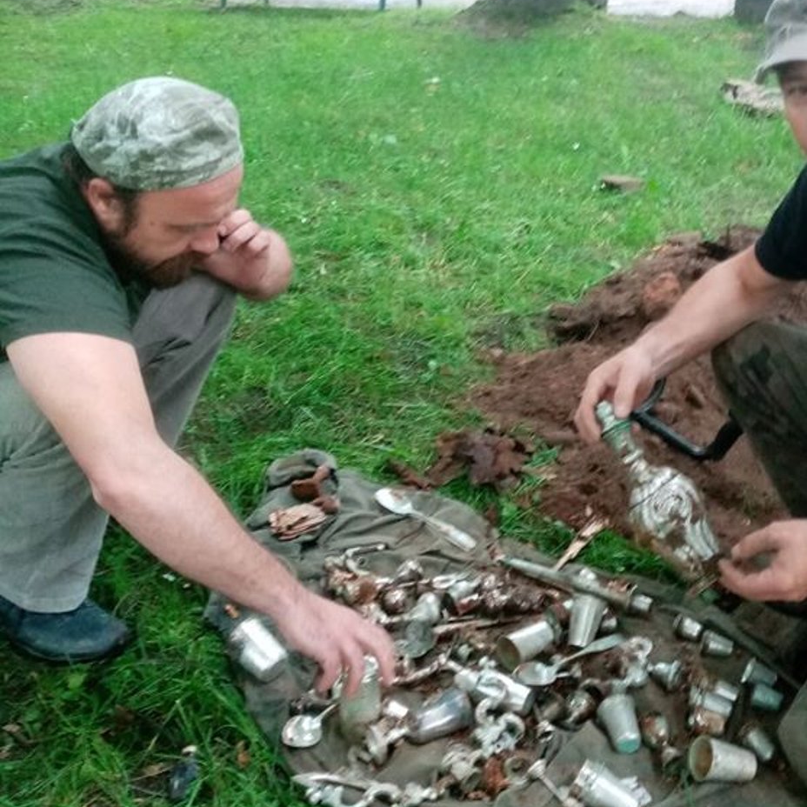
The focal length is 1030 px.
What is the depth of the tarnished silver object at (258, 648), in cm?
255.1
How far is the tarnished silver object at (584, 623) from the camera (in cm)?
267.2
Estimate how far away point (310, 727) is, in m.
2.381
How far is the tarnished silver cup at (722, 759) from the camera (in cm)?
227.0
